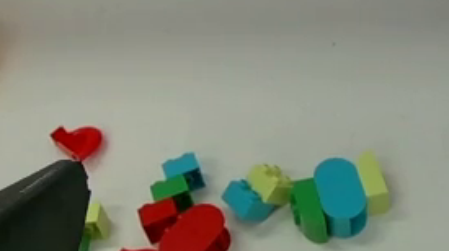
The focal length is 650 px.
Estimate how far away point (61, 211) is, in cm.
13.5
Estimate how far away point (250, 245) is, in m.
0.551
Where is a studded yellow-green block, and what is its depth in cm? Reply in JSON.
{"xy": [376, 191], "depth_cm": 53.6}
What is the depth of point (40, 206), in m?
0.124
